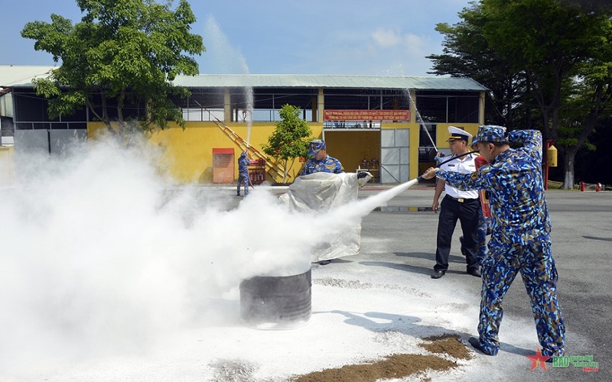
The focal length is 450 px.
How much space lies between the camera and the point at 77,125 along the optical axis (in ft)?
98.0

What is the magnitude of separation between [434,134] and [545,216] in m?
30.2

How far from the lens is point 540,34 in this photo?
88.4 ft

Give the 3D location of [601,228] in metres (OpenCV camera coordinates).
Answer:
(7.35, 0.94, 11.14)

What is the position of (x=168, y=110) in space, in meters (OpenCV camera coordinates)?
(-7.52, -4.42, 24.56)

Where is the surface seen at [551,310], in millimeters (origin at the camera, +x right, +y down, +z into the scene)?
(1983, 965, 3615)

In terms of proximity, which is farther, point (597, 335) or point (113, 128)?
point (113, 128)

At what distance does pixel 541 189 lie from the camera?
144 inches

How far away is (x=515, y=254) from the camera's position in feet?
12.0

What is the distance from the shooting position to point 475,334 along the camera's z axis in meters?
4.40

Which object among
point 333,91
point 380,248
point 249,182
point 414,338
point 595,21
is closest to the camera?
point 414,338

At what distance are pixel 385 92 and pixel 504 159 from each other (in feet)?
97.7

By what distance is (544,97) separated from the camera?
3100cm

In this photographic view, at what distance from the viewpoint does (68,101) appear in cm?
2255

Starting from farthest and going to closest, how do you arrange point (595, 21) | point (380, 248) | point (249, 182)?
point (595, 21) > point (249, 182) > point (380, 248)

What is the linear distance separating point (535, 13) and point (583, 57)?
4.14 m

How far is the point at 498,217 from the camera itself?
372 centimetres

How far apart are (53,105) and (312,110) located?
16428 millimetres

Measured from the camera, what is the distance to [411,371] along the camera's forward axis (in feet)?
11.8

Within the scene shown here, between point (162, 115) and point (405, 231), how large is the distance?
17676 mm

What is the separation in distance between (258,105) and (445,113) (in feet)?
51.5

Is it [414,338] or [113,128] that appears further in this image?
[113,128]

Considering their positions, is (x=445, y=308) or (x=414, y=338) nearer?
(x=414, y=338)
